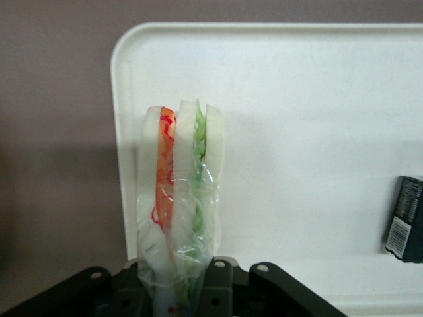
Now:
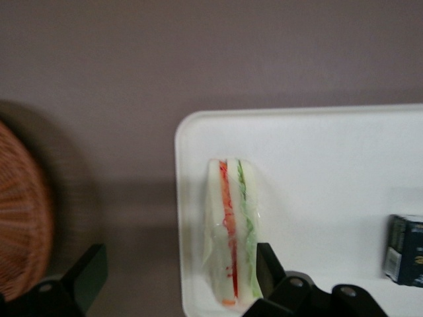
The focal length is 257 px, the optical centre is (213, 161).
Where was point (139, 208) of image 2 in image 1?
[65, 170]
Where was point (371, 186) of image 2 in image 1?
[381, 139]
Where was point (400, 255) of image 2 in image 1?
[409, 226]
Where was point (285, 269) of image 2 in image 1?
[266, 247]
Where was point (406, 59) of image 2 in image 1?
out of view
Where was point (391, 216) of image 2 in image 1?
[400, 178]
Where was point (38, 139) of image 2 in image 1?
out of view
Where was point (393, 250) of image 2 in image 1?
[400, 220]
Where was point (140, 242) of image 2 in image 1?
[69, 217]
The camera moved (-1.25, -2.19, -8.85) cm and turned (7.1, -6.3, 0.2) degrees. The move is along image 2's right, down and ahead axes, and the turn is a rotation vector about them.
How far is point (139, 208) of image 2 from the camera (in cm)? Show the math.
In image 1: (65, 170)
Lens distortion: small
Without the rotation = (65, 170) rotated by (-7.1, 6.3, -0.2) degrees = (99, 201)
Shift in x = 99 - 139 = -40 px
Pixels from centre = 99 - 213 = -114 px
Depth = (focal length * move right - pixels from centre * move ahead) / shift = (257 * (-1.25) - (-114) * (-8.85)) / (-40) = (-321.25 - 1008.9) / (-40) = -1330.15 / (-40) = 33.3 cm
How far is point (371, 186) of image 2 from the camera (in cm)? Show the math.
In image 1: (381, 139)
Lens distortion: small
Without the rotation = (381, 139) rotated by (-7.1, 6.3, -0.2) degrees = (424, 170)
Shift in x = 424 - 371 = 53 px
Pixels from centre = 424 - 213 = 211 px
Depth = (focal length * move right - pixels from centre * move ahead) / shift = (257 * (-1.25) - 211 * (-8.85)) / 53 = (-321.25 - (-1867.35)) / 53 = 1546.1 / 53 = 29.2 cm
